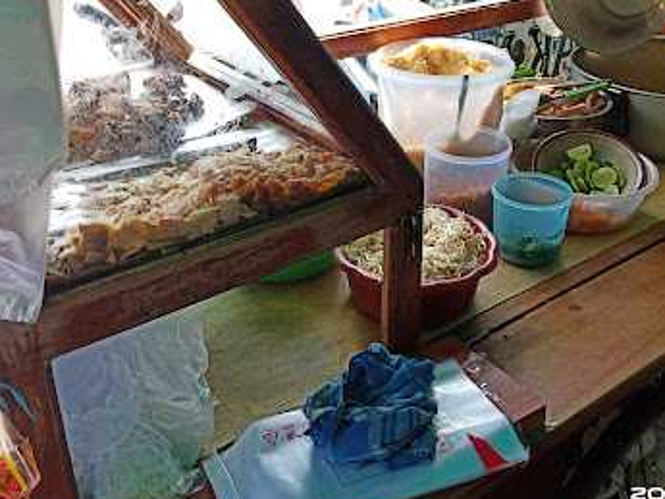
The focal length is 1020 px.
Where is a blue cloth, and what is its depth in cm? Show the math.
Location: (376, 411)
Endpoints: (309, 430), (432, 395)
Size in the image = √((432 - 309)² + (430 - 395)²) = 128 px
True size ≈ 14.5 cm
Distance = focal length · true size / size in the image = 1020 · 14.5 / 128 = 115.5 cm
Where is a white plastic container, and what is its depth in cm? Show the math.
Location: (438, 93)
Endpoints: (380, 106), (513, 72)
Size in the image = √((513 - 380)² + (106 - 72)²) = 137 px
True size ≈ 22.1 cm
Distance = focal length · true size / size in the image = 1020 · 22.1 / 137 = 164.5 cm
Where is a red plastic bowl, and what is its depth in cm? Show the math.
Location: (432, 293)
Endpoints: (353, 297), (496, 264)
Size in the image = √((496 - 353)² + (297 - 264)²) = 147 px
True size ≈ 19.5 cm
Distance = focal length · true size / size in the image = 1020 · 19.5 / 147 = 135.3 cm
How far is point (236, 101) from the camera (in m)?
1.189
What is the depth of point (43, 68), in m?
0.867
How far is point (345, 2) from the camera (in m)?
1.761
